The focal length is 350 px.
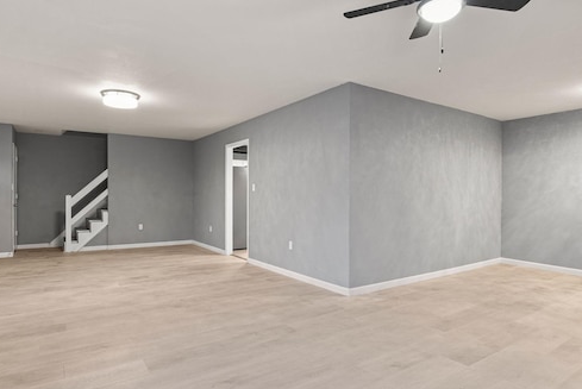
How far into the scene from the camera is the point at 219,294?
427 centimetres

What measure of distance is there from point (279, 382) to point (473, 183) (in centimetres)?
493

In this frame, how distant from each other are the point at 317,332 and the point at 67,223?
652cm

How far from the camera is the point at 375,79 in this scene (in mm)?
4150

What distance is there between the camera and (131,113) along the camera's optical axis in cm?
599

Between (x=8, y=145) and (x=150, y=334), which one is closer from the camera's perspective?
(x=150, y=334)

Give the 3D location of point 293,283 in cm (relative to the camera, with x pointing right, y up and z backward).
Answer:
(3, -120, -477)

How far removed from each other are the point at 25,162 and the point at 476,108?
9192 mm

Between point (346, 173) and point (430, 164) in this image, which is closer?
point (346, 173)

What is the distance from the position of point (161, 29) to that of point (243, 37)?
2.18 ft

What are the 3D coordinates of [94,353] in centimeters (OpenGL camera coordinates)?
(-149, -121, -266)

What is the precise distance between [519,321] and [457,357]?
1.22 meters

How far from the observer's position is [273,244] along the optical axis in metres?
5.60

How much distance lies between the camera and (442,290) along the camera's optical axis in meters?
4.51

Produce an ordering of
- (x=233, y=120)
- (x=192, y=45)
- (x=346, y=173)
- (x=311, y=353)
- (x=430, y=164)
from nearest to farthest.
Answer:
(x=311, y=353)
(x=192, y=45)
(x=346, y=173)
(x=430, y=164)
(x=233, y=120)

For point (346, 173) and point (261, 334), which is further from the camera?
point (346, 173)

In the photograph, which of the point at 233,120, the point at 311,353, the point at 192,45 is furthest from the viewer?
the point at 233,120

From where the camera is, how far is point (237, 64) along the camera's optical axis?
12.1ft

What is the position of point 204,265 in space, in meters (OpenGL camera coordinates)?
(-1.48, -1.21, -5.99)

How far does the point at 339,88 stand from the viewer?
4.38 m

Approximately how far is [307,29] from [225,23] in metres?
0.66

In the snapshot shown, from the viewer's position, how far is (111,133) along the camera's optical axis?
7782mm

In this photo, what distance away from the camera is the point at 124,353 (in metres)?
2.67
